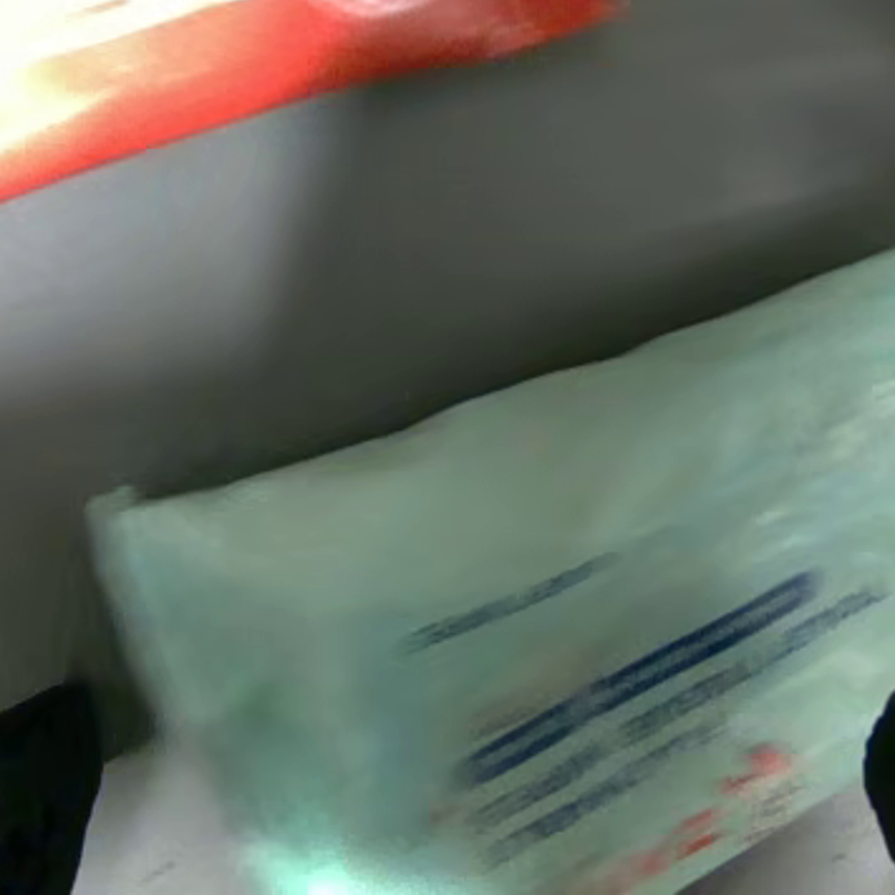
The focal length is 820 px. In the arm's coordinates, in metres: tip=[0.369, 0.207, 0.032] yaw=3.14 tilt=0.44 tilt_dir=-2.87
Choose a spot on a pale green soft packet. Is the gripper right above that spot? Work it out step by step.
Pale green soft packet: pixel (528, 639)
Where the gripper would land: (465, 731)
Offset right in the picture ≈ 0.006 m
Offset up in the picture ≈ 0.012 m
Picture right, in the arm's axes = (cos(yaw), sin(yaw)) = (cos(3.14), sin(3.14)) = (-1.000, 0.002)
Picture up, in the arm's axes = (-sin(yaw), cos(yaw)) = (-0.002, -1.000)
Move = offset right × picture right + offset up × picture up = 0.006 × (-1.000, 0.002) + 0.012 × (-0.002, -1.000) = (-0.006, -0.012) m
New position = tip + move = (0.369, 0.207) + (-0.006, -0.012) = (0.363, 0.195) m
Length of the move = √((-0.006)² + (-0.012)²) = 0.013 m
Lined up (within 0.02 m)? 0.013 < 0.02, so yes
